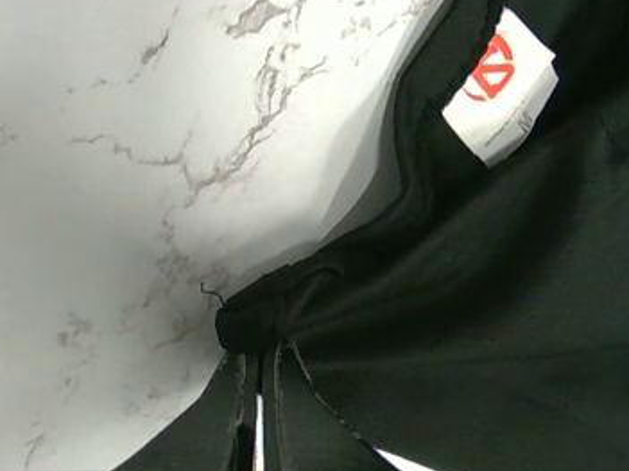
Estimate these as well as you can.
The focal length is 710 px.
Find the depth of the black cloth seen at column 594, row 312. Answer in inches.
roughly 7.5 inches
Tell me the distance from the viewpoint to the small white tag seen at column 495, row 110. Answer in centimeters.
roughly 16.3 centimeters
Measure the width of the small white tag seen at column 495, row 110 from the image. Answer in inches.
roughly 1.2 inches
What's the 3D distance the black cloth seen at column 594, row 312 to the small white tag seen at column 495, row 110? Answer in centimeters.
roughly 6.6 centimeters
